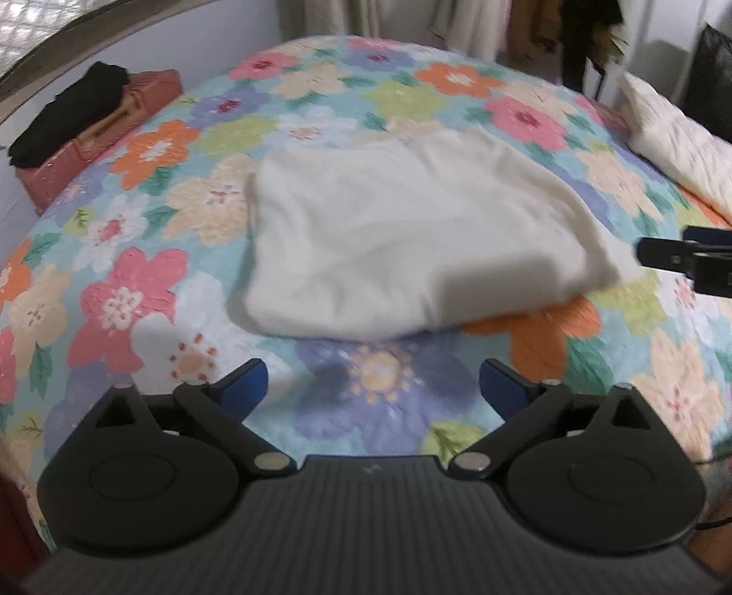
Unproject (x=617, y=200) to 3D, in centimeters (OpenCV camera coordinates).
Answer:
(36.0, -12.9, 38.9)

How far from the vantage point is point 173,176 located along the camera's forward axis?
40.8cm

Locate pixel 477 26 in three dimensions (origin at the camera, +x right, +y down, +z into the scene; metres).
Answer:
(0.310, -0.756, 0.733)

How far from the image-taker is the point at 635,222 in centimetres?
36.8

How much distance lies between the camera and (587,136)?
48.9 centimetres

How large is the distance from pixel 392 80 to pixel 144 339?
584 mm

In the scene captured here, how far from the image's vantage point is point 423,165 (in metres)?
0.36

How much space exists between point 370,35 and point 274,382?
4.439ft

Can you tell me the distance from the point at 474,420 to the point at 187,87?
1.20 metres

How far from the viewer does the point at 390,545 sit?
0.04 metres

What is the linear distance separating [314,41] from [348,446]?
0.91 metres

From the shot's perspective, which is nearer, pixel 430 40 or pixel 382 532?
pixel 382 532

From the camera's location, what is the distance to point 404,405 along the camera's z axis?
0.26m

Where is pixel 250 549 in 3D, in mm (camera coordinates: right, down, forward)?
(-18, 40, 39)

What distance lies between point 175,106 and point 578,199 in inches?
27.82

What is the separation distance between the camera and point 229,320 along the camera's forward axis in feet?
0.96

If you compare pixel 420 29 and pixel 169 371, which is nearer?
pixel 169 371

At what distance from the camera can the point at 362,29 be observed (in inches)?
40.45

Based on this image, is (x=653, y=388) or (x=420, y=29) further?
(x=420, y=29)

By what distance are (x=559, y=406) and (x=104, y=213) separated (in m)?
0.54

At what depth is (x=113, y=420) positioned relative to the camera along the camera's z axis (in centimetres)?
7.1

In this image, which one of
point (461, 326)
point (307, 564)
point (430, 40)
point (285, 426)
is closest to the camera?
point (307, 564)

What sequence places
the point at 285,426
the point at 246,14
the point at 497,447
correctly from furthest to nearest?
the point at 246,14
the point at 285,426
the point at 497,447
